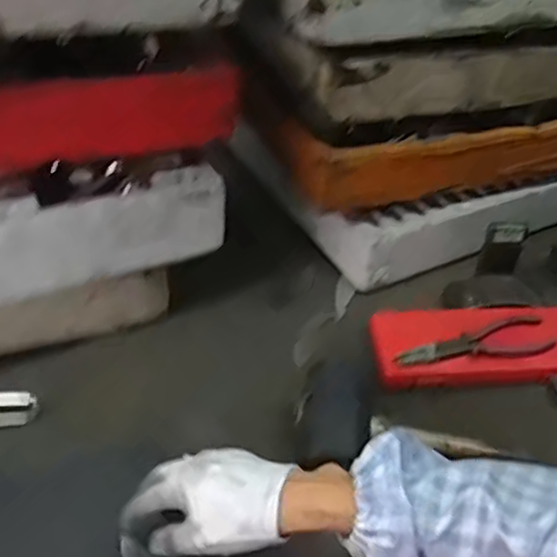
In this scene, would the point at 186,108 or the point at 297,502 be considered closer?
the point at 297,502

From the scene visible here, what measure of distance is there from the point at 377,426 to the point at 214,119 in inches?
13.82

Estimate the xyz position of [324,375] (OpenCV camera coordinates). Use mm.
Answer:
(48, 98, 708)

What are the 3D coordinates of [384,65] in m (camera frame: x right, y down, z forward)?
(0.116, -0.234, 0.726)

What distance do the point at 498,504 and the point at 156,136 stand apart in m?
0.451

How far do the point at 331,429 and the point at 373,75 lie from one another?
376 mm

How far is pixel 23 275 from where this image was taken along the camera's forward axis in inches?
26.22

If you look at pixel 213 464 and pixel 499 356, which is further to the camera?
pixel 499 356

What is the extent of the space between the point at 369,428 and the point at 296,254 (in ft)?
1.147

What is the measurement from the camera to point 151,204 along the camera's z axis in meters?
0.687

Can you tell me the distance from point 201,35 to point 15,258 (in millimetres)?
281

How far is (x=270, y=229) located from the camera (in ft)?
3.312

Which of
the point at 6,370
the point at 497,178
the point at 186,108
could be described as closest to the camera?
the point at 186,108

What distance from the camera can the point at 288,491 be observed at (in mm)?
489

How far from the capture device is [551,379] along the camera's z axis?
0.771 meters

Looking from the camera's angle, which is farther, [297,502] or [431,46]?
[431,46]

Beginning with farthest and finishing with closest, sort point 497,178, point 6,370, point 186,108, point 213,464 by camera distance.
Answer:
point 497,178
point 6,370
point 186,108
point 213,464

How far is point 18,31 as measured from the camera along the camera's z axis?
585 mm

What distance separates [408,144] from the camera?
32.29 inches

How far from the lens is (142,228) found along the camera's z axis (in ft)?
2.265

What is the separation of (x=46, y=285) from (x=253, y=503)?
316 mm

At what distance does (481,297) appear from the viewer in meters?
0.859

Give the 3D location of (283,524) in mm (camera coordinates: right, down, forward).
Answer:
(5, 166, 481)
